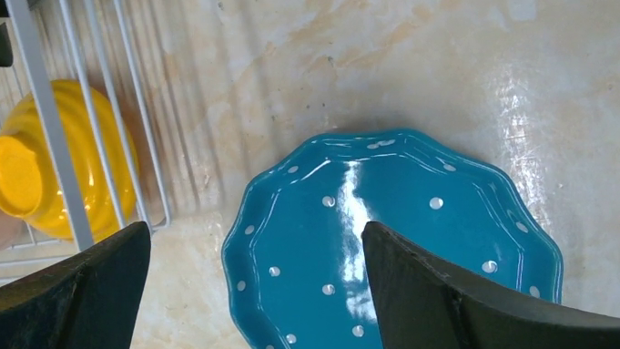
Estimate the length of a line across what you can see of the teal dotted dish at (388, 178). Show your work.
Physical size ≈ 19.2 cm
Opposite edges: (234, 321), (511, 181)
Size in the image = √((511 - 234)² + (321 - 181)²) = 310 px
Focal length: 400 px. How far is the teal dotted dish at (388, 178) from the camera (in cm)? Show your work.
Distance = focal length · physical size / size in the image = 400 · 19.2 / 310 = 24.8 cm
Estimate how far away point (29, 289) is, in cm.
8.2
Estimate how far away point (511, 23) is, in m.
0.210
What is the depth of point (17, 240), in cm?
37.4
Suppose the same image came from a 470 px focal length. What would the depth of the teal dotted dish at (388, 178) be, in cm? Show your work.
Distance = focal length · physical size / size in the image = 470 · 19.2 / 310 = 29.1 cm
